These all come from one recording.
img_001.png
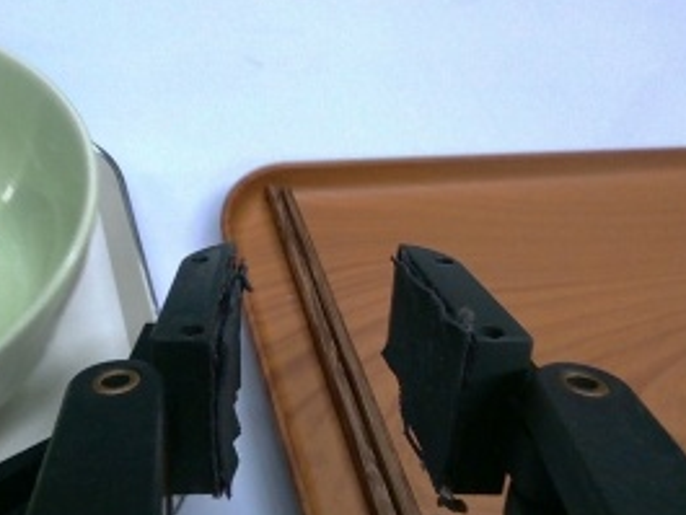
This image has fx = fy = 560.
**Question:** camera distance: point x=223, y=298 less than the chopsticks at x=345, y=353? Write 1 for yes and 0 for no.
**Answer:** 1

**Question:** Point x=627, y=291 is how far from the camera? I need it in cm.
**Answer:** 25.6 cm

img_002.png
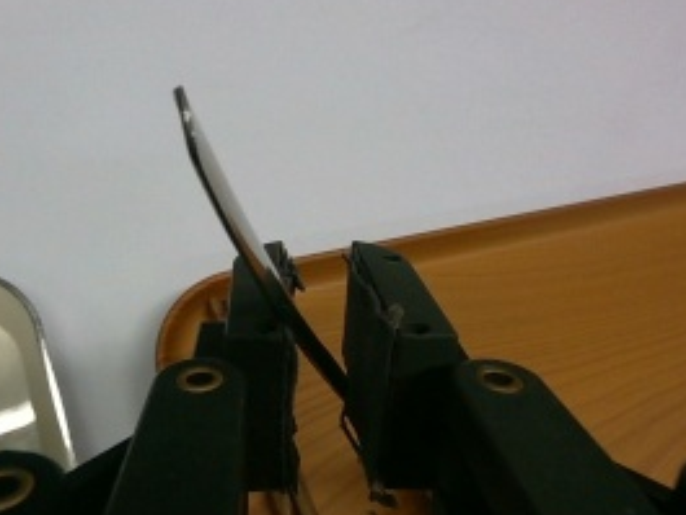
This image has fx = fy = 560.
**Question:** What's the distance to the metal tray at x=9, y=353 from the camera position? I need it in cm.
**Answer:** 16.9 cm

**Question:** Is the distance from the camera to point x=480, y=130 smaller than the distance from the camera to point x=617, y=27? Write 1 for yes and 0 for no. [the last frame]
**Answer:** 1

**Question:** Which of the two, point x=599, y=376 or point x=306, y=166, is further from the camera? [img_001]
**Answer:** point x=306, y=166

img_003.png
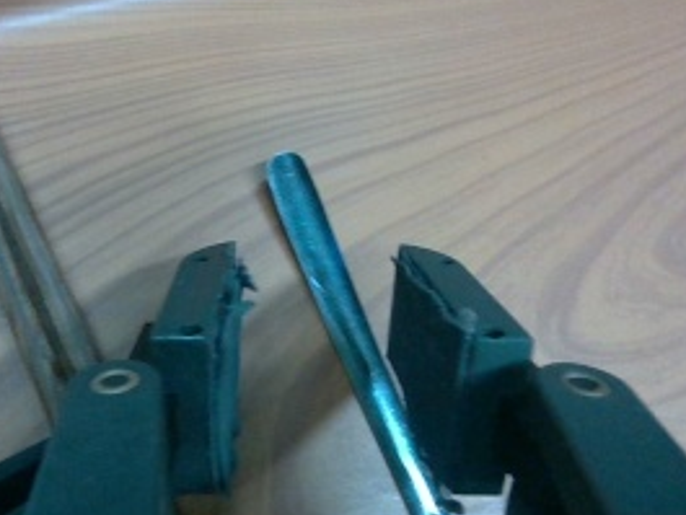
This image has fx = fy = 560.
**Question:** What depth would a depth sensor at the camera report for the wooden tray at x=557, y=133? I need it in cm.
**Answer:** 16.2 cm

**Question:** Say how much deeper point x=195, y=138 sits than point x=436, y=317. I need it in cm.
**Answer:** 3.8 cm

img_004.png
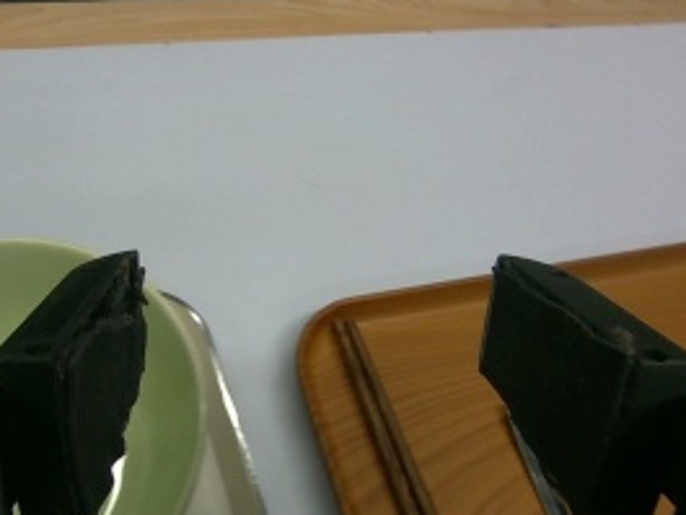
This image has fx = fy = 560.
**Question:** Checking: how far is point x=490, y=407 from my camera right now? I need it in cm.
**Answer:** 24.2 cm

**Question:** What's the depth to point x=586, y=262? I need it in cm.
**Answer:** 29.9 cm

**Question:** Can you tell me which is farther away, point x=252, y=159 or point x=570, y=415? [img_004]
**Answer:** point x=252, y=159

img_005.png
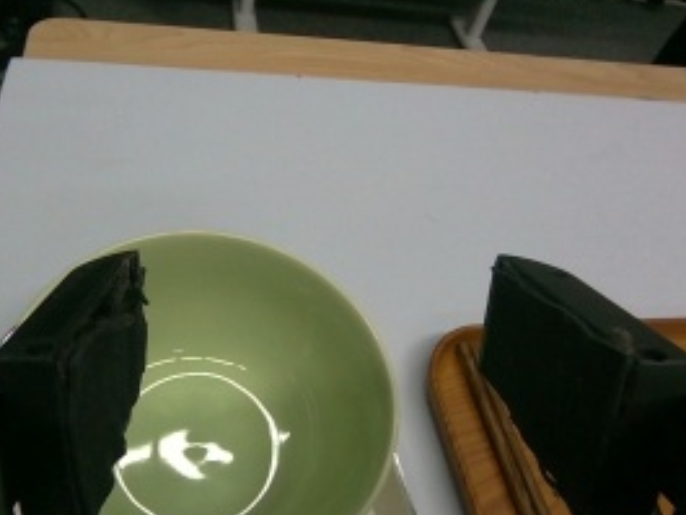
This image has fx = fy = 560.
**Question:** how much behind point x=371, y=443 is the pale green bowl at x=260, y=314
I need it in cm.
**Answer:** 4.4 cm

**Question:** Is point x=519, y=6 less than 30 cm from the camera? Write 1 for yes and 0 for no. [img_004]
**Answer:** 0

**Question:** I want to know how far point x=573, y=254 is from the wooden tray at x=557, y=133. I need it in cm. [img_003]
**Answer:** 3.6 cm

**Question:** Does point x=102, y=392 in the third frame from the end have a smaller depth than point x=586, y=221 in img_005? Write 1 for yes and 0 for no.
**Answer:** 1

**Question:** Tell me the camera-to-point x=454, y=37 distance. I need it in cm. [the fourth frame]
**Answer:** 44.4 cm

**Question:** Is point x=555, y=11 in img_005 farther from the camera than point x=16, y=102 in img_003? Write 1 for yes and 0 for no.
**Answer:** 1

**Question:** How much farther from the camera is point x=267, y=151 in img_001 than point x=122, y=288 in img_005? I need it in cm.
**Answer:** 15.5 cm

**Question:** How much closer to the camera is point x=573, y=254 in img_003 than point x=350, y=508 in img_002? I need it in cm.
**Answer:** 2.5 cm

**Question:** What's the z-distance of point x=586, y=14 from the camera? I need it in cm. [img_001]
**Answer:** 43.3 cm

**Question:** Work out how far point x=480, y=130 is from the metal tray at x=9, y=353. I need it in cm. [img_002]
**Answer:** 24.7 cm

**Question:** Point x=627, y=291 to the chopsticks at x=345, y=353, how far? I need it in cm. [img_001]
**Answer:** 13.8 cm

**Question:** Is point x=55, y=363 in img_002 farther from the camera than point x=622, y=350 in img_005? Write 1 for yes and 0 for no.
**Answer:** 1

